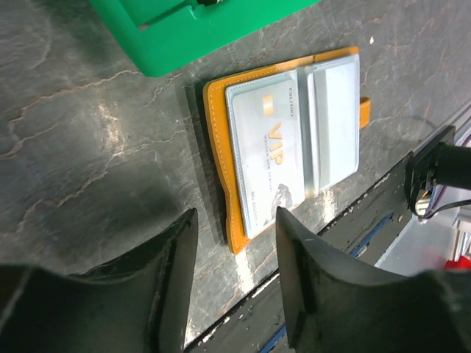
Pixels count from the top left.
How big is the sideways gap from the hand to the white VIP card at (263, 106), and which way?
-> right by 0.6 in
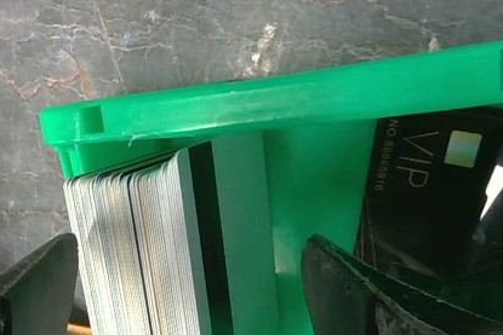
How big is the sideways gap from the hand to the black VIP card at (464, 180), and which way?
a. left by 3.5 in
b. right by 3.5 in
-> b
